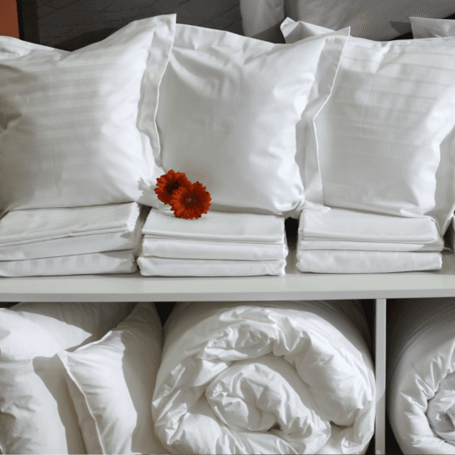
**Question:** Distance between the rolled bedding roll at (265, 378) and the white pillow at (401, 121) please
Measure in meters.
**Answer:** 0.66

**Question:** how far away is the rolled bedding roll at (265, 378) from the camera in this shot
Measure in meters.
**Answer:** 1.75

